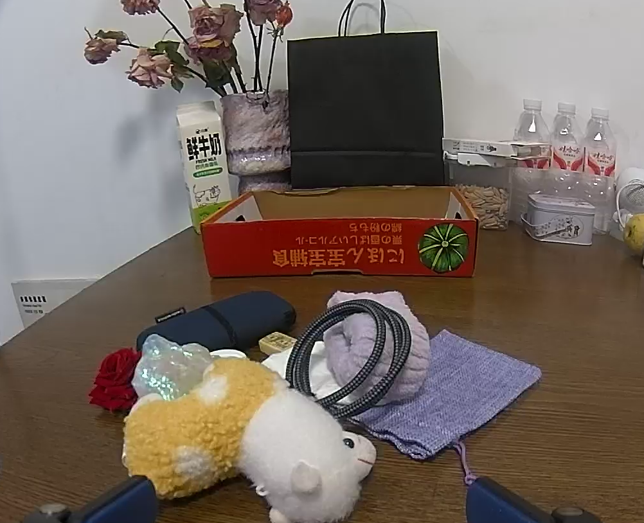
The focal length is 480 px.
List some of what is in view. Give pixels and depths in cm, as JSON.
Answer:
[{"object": "navy pouch", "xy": [216, 315], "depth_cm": 40.5}, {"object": "open red cardboard box", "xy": [340, 254], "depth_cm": 55.3}, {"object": "tin", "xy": [559, 219], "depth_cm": 67.6}, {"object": "lilac fluffy cloth", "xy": [364, 347], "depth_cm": 28.5}, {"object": "crinkled iridescent wrapper", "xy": [169, 370], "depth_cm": 28.2}, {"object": "yellow-and-white plush toy", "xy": [247, 438], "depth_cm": 23.0}]

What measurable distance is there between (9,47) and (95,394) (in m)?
1.185

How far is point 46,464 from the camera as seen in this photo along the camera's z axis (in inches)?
10.49

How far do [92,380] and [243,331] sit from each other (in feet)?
0.464

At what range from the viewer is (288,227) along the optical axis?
0.548 meters

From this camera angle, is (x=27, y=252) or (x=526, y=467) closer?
(x=526, y=467)

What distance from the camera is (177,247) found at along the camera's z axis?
0.753 metres

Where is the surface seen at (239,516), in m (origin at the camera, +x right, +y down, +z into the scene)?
(-0.044, 0.133, 0.223)

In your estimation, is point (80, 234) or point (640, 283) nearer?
point (640, 283)

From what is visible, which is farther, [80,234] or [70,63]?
[80,234]

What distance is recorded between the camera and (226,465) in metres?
0.233

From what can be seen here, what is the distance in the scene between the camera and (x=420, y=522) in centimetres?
21.4

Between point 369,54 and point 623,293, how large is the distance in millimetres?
506

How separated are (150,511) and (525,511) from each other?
3.74 inches

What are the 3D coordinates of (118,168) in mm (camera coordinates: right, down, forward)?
(-463, -235, 1029)

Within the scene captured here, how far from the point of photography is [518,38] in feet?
2.379

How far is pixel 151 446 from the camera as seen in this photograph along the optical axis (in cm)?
22.2

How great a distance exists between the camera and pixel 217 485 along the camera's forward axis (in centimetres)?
24.6
